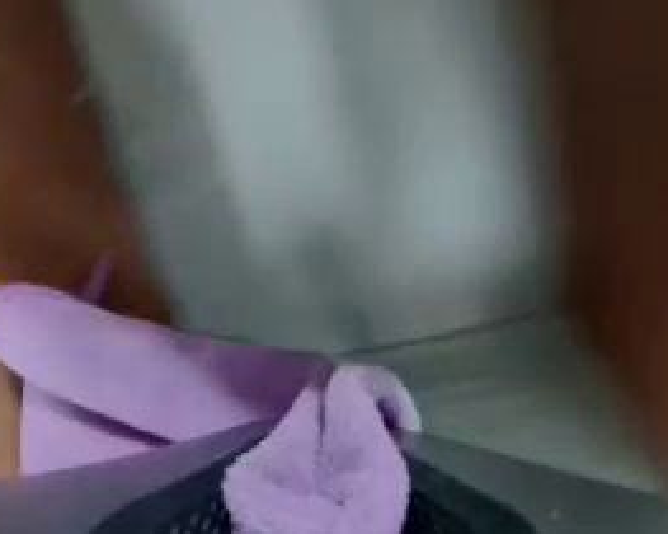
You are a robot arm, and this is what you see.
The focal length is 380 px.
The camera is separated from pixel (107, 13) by 15.3 centimeters.
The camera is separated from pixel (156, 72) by 16.8 centimeters.
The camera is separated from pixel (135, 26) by 15.6 centimeters.
